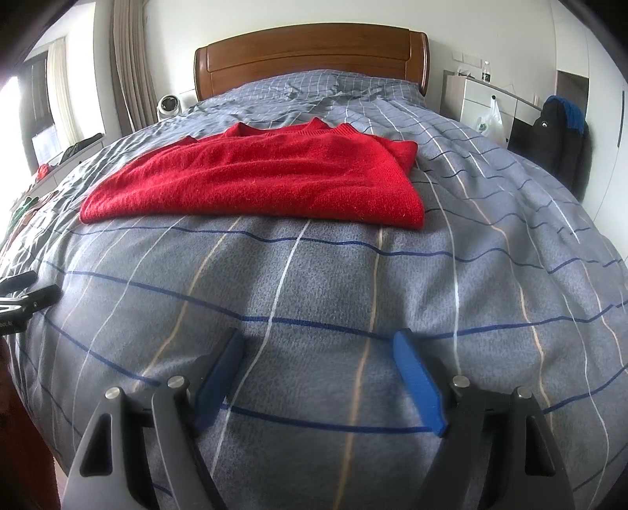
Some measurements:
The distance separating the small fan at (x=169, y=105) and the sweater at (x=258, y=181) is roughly two hundred thirty-eight centimetres.
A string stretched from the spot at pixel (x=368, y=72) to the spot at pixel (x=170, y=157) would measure one hundred sixty-seven centimetres.
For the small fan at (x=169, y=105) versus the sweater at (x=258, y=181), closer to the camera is the sweater.
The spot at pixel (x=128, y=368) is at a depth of eight centimetres.
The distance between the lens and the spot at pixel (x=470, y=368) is eight centimetres.
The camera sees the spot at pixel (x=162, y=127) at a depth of sixty-nine centimetres.
